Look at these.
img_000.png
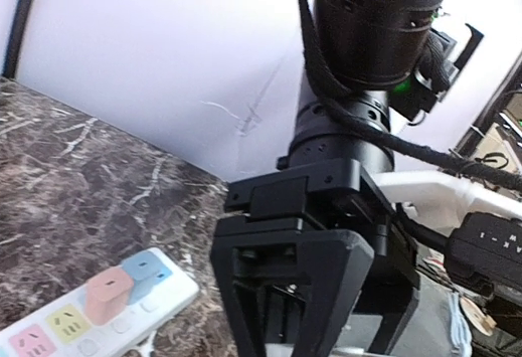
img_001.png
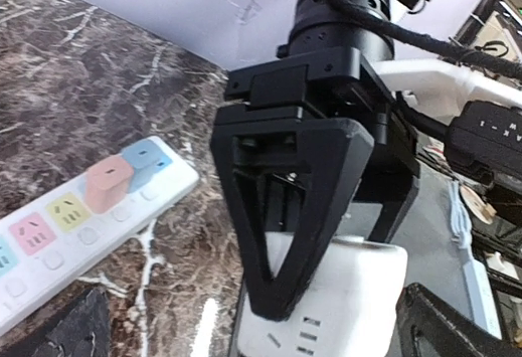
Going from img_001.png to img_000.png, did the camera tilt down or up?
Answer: Up
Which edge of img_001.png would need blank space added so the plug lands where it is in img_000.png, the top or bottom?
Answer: Top
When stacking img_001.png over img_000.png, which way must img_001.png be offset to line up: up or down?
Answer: Down
